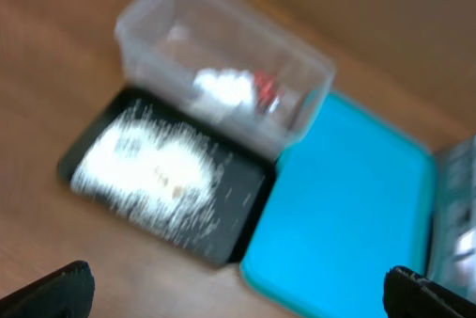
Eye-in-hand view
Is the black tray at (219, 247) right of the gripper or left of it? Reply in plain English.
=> For alignment with the black tray at (219, 247), the direction of travel is left.
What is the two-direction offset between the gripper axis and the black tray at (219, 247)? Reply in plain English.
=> The alignment correction needed for the black tray at (219, 247) in the end effector's frame is 3.1 centimetres to the left and 22.0 centimetres down.
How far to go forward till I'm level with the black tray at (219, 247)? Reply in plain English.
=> Counting only the direction the gripper points, the black tray at (219, 247) is ahead of the jaw tips by 27.3 centimetres.
